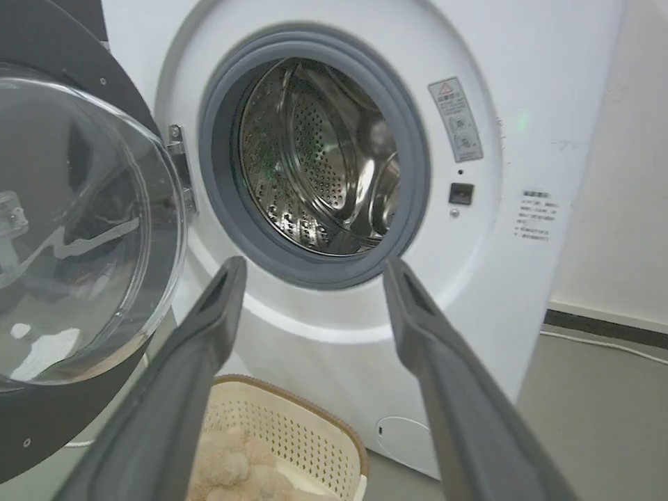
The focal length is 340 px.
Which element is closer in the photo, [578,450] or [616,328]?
[578,450]

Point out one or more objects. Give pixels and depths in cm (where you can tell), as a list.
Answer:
- door (0, 223)
- drum (320, 161): 81.8 cm

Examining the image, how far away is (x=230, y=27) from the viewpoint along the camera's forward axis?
0.398 m

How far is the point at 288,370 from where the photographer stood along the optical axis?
23.27 inches

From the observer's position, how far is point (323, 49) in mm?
357

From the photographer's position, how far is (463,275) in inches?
15.56

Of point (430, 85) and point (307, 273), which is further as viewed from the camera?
point (307, 273)

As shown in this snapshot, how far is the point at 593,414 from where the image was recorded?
2.262ft

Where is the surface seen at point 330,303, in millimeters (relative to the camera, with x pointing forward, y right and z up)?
(508, -5, -77)

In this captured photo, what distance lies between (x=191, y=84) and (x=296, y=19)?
18.9 centimetres

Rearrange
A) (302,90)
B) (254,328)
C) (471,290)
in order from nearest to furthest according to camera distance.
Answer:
(471,290), (254,328), (302,90)

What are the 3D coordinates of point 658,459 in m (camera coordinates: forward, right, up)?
(0.601, 0.558, -0.360)

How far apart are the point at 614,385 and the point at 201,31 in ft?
3.281

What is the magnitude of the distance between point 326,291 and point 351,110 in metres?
0.440

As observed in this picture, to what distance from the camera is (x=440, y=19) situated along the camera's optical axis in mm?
302

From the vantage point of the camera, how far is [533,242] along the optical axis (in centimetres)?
33.8

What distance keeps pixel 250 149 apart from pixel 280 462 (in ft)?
1.743

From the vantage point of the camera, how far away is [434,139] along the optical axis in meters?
0.355
